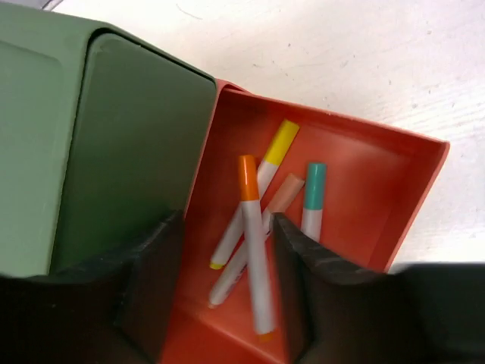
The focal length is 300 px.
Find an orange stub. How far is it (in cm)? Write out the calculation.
Position in the image: (248, 180)
Edge pixels: (246, 155), (249, 200)
Apparent span = √((249 - 246)² + (200 - 155)²) = 45 px
True span ≈ 3.0 cm
Depth = focal length × true span / apparent span = 300 × 3.0 / 45 = 20.0 cm
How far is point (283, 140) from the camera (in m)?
0.194
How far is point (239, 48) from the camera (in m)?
0.297
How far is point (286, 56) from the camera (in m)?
0.277
